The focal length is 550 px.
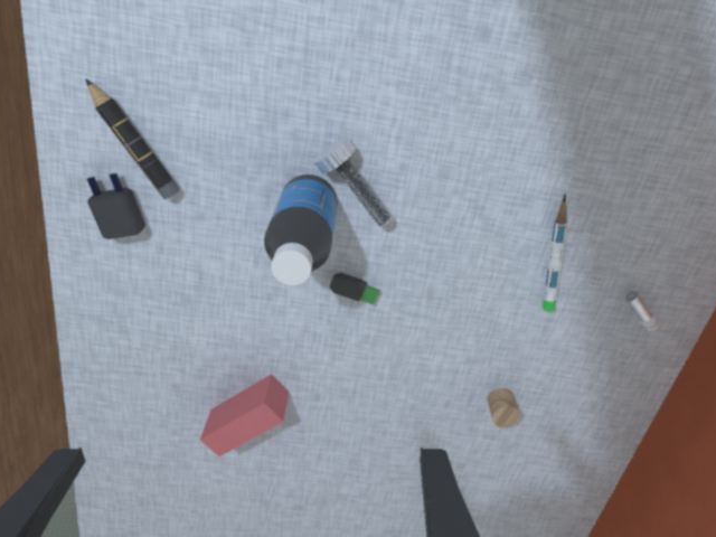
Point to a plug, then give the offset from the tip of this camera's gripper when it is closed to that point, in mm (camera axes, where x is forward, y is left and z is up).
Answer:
[354,288], offset (421, -25, 30)

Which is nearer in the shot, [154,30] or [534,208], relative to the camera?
[154,30]

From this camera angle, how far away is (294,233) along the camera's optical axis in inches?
16.98

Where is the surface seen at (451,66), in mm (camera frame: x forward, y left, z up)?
(478, -82, 177)

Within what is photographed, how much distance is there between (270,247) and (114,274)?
0.770 ft

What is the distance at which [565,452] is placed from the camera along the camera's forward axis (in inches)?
27.34

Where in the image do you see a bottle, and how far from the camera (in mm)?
(301,228), 434 mm

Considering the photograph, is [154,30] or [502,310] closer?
[154,30]

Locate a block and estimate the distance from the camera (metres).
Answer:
[245,415], 0.608 metres

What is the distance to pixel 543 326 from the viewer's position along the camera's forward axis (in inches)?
23.79

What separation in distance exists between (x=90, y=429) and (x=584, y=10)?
70.7 centimetres

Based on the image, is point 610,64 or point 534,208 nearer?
point 610,64

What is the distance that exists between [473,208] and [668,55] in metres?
0.212

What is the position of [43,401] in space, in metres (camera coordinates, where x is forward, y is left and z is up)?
(1.162, 0.655, -0.276)

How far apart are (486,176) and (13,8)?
80.0 centimetres

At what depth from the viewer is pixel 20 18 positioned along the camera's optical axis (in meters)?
0.884

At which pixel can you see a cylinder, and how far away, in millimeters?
(503,407), 619 millimeters

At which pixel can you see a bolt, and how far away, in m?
(351, 176), 0.501 m

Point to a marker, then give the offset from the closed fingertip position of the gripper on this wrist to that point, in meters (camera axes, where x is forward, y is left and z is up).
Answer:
(132,142), offset (0.348, 0.173, 0.164)

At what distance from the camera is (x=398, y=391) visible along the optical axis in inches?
25.67

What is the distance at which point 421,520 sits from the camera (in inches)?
29.95

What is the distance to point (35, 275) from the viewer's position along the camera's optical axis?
3.450ft

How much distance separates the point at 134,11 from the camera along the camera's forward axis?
465 millimetres
